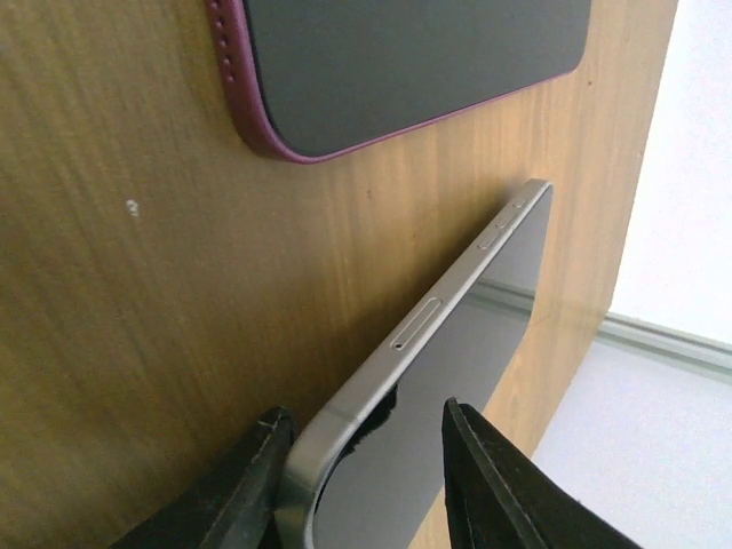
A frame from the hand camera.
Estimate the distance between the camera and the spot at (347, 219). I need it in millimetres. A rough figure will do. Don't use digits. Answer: ninety-five millimetres
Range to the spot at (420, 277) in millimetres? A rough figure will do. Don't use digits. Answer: one hundred twenty-seven millimetres
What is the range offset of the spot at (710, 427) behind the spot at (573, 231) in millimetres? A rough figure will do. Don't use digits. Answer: one hundred fifty-five millimetres
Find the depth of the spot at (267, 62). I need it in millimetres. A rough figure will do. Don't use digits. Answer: sixty-two millimetres
